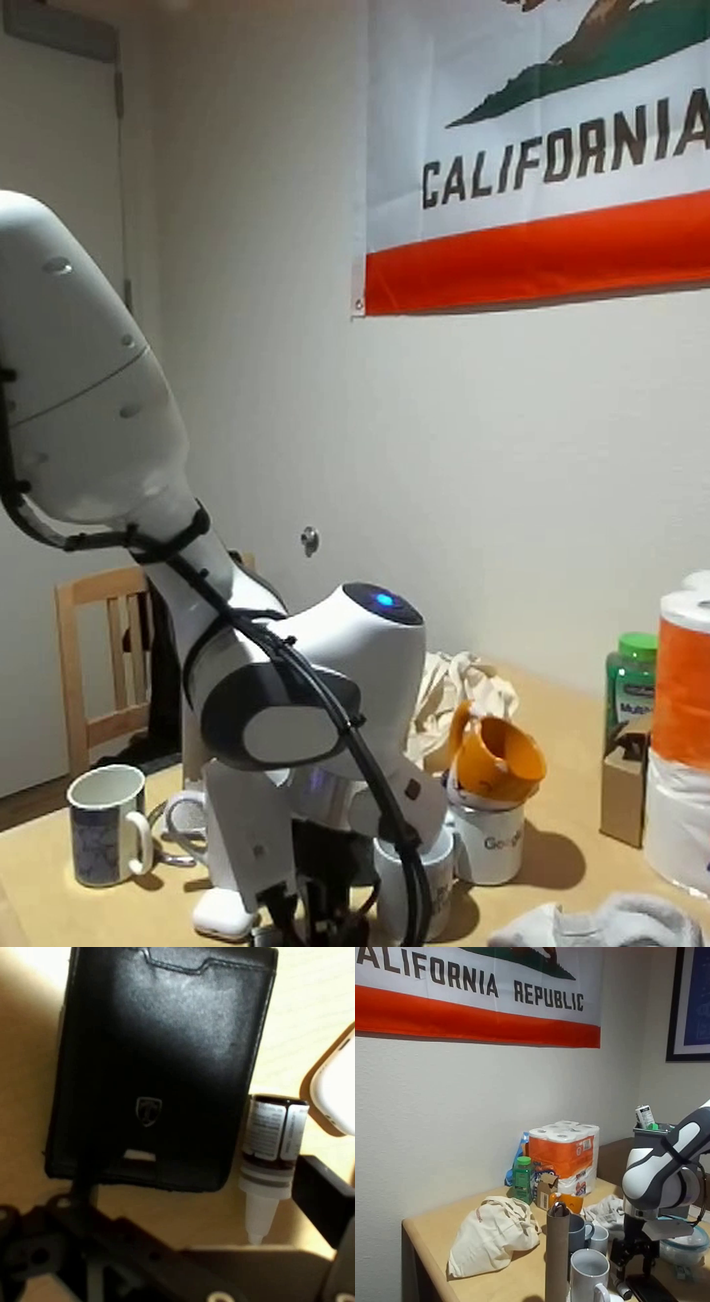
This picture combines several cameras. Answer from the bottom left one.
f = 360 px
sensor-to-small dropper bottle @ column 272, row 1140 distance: 18 cm.
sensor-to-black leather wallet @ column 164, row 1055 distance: 15 cm.
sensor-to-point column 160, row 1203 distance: 19 cm.
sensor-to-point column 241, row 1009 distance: 15 cm.
